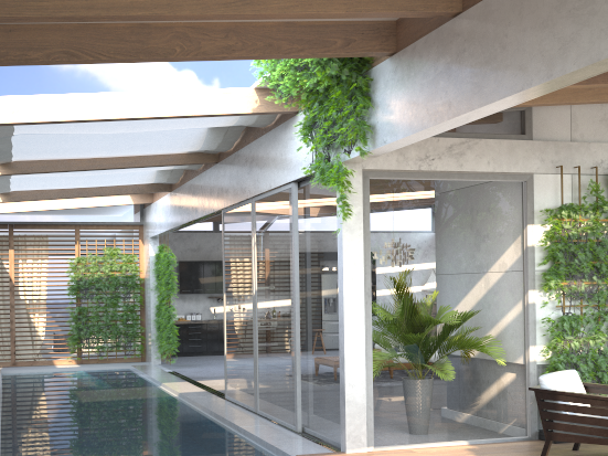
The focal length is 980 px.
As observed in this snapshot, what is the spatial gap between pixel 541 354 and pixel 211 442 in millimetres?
3587

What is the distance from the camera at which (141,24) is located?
7352 millimetres

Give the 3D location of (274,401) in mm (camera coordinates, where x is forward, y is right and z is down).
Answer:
(11469, -352, 2049)

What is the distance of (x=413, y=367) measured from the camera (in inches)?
366

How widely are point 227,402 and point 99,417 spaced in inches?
73.5

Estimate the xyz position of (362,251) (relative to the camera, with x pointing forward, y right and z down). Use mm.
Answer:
(9169, 549, 219)

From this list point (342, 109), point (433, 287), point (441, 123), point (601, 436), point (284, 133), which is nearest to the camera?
point (441, 123)

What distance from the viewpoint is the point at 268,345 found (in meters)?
11.7

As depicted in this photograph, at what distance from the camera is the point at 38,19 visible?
6.04m

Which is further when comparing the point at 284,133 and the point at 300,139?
the point at 284,133

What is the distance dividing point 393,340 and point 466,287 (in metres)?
0.92

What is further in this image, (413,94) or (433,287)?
(433,287)

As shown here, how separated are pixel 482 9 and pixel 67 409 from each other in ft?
30.6

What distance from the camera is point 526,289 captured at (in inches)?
382

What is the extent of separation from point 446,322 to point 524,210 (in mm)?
1405

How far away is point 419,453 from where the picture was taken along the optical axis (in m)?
8.93

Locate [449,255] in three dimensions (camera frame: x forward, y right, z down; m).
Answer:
(9.49, 1.41, 0.27)

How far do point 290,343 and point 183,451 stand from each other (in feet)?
5.72

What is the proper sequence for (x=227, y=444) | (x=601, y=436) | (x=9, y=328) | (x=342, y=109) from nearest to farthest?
(x=601, y=436)
(x=342, y=109)
(x=227, y=444)
(x=9, y=328)

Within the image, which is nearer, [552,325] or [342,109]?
[342,109]

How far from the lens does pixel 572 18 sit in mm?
5461

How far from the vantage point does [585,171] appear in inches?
391

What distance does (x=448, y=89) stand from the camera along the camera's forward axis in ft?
22.8
